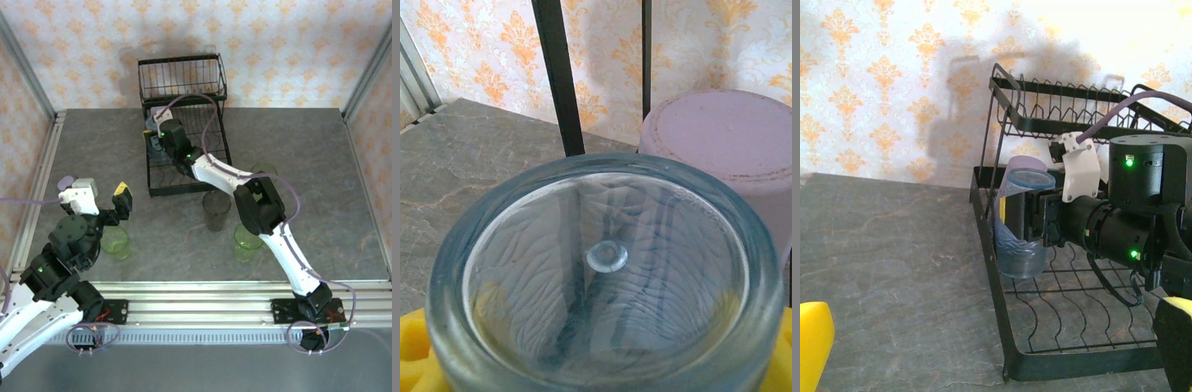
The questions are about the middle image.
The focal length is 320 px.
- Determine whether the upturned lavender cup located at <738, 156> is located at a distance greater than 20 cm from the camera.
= No.
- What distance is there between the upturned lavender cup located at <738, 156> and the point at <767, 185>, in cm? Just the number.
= 1.3
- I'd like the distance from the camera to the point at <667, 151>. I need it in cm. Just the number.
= 10.0
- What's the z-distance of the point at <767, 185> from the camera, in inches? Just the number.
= 3.5
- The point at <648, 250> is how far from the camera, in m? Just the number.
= 0.077
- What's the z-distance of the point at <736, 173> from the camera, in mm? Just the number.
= 91
